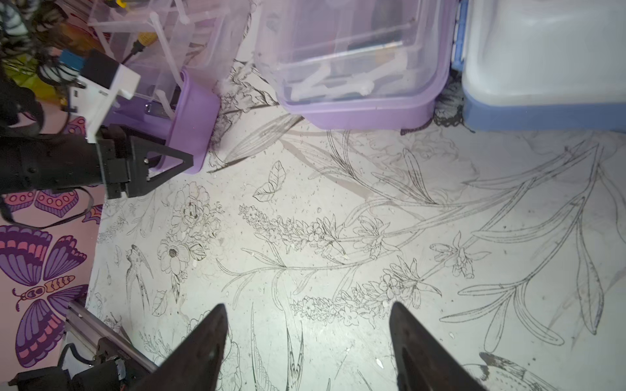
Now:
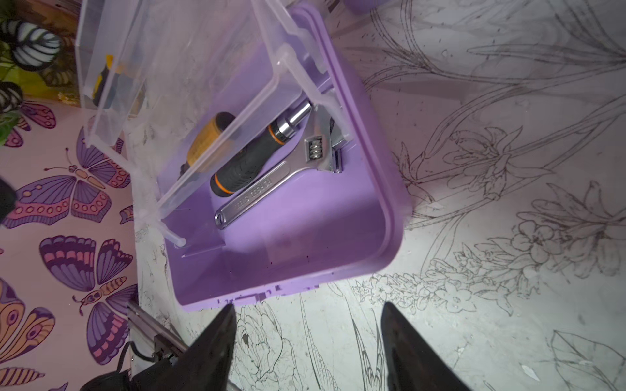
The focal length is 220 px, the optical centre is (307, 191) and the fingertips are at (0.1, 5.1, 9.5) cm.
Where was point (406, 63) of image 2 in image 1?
[341, 167]
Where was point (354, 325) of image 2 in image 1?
[288, 332]
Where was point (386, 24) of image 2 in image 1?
[334, 141]
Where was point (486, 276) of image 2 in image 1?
[366, 304]
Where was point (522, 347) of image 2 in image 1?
[378, 347]
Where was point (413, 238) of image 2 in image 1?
[331, 275]
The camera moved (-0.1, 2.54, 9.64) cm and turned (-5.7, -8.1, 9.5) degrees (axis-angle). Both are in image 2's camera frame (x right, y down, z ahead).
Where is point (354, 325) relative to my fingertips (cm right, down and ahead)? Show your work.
Same point in image 1: (288, 332)
Lens distortion: small, but non-square pixels can throw off triangulation
Depth by eye ~ 19.8 cm
Right of the camera ~ 4.3 cm
Down from the camera ~ 11.2 cm
Offset = (right, down, depth) - fingertips = (4.3, 11.2, 19.8) - (0.1, 5.1, 9.5) = (4.2, 6.1, 10.3) cm
Would closing now pinch that exact spot? no
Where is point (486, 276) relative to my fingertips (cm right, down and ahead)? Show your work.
Same point in image 1: (366, 304)
Lens distortion: small
Without the rotation = (366, 304) rotated by (5.7, 8.1, -9.5) degrees = (414, 269)
Shift in x = 414 - 486 = -72 px
Pixels from centre = 414 - 307 = 107 px
Depth = (focal length * move right - pixels from centre * move ahead) / shift = (220 * (-0.1) - 107 * 9.64) / (-72) = (-22 - 1031.48) / (-72) = -1053.48 / (-72) = 14.6 cm
Right of the camera ~ 11.9 cm
Down from the camera ~ 5.3 cm
Offset = (right, down, depth) - fingertips = (11.9, 5.3, 14.6) - (0.1, 5.1, 9.5) = (11.8, 0.2, 5.1) cm
Would closing now pinch that exact spot? no
